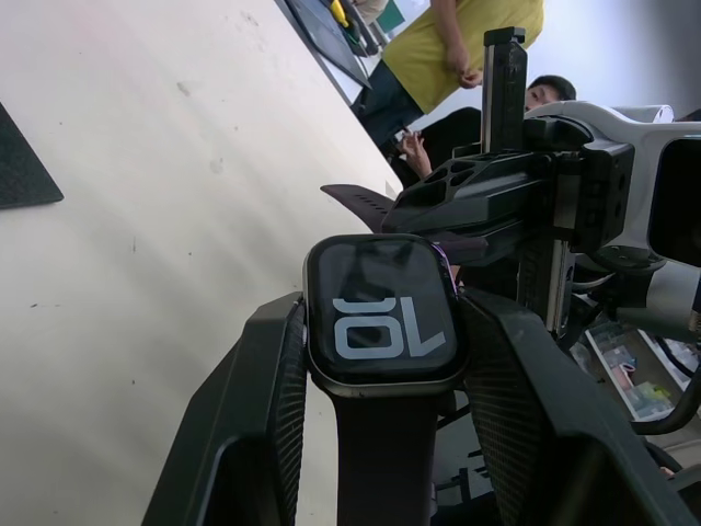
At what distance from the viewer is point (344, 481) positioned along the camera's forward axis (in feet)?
0.313

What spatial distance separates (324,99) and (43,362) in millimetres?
471

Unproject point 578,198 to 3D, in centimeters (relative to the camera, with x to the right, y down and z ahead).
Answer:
(7.9, -2.1, 14.6)

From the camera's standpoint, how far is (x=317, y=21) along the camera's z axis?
2.791 ft

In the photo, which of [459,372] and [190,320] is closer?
[459,372]

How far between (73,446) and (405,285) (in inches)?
3.96

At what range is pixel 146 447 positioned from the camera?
5.22 inches

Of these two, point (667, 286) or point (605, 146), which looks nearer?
point (605, 146)

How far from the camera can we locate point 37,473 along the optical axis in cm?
10.7

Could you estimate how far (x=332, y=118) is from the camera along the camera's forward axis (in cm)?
51.8

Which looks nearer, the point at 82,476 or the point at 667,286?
the point at 82,476

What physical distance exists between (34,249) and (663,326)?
0.377 metres

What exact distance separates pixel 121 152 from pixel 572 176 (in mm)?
183

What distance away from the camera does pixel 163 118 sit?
22.8cm

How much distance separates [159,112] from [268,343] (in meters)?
0.199

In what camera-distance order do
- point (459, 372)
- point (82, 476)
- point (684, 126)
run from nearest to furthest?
point (459, 372), point (82, 476), point (684, 126)

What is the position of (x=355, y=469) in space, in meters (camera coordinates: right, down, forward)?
(0.002, 0.046, 0.094)

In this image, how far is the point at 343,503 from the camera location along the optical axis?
96mm

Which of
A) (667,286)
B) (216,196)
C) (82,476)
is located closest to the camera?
(82,476)

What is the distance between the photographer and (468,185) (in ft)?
0.393

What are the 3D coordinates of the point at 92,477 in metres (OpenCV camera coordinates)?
(-0.070, 0.059, 0.116)

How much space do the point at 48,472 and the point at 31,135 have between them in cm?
11.7

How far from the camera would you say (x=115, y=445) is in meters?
0.126
